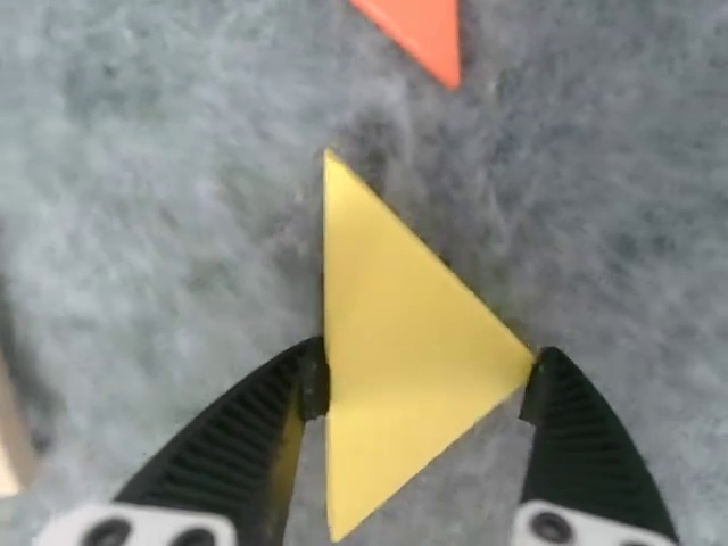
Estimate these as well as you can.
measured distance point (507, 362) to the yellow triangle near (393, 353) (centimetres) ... 2.6
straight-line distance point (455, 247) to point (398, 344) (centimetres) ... 2.5
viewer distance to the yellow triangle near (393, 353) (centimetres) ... 11.3
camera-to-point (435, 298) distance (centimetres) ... 10.9
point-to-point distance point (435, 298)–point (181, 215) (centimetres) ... 5.8
